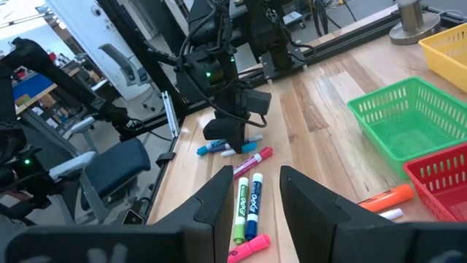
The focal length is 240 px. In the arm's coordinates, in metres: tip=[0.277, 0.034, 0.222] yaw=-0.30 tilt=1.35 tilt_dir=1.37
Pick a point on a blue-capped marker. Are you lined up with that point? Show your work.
Blue-capped marker: pixel (255, 200)
Going straight down, the gripper lands: below the image
Offset right in the image ≈ -0.070 m
Offset up in the image ≈ 0.175 m
Image right, in the arm's axes = (cos(yaw), sin(yaw)) = (cos(-0.30), sin(-0.30)) = (0.955, -0.296)
Image up, in the arm's axes = (-sin(yaw), cos(yaw)) = (0.296, 0.955)
Move = offset right × image right + offset up × image up = -0.070 × (0.955, -0.296) + 0.175 × (0.296, 0.955) = (-0.015, 0.188) m
Goal = tip + move = (0.277, 0.034) + (-0.015, 0.188) = (0.262, 0.222) m
Distance to move = √((-0.015)² + 0.188²) = 0.189 m
Lined up (within 0.02 m)? 0.189 ≥ 0.02, so no
